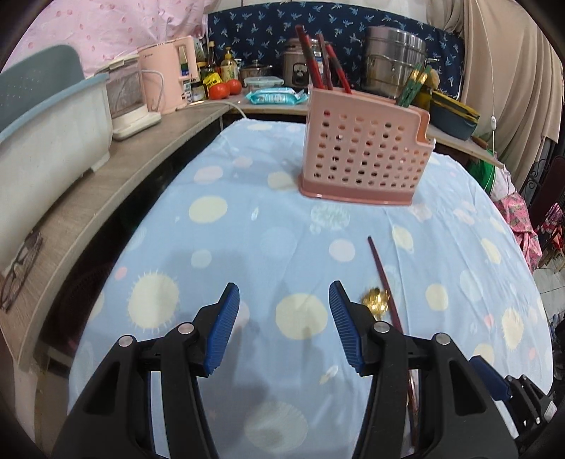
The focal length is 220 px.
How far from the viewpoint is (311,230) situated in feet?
0.838

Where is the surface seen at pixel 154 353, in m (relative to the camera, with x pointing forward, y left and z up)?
(0.063, 0.050, -0.048)

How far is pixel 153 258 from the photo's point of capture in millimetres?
217

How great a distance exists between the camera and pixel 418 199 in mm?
313

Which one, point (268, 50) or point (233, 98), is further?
point (268, 50)

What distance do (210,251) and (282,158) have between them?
0.737 feet

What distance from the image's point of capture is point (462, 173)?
43.0cm

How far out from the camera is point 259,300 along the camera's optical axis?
19.2 centimetres

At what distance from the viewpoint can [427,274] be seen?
21.3cm

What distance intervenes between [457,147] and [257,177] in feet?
2.393

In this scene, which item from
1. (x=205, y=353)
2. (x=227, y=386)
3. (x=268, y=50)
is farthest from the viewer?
(x=268, y=50)

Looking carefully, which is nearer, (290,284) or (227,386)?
(227,386)

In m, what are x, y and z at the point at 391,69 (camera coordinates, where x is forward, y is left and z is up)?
(0.578, -0.410, 0.604)

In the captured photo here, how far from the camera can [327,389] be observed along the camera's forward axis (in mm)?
136

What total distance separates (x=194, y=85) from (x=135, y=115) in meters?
0.395

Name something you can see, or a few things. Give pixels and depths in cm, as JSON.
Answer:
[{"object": "blue dotted tablecloth", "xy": [247, 230], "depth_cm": 25.3}]

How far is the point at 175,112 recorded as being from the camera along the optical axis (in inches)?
20.66

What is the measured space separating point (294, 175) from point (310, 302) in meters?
0.208
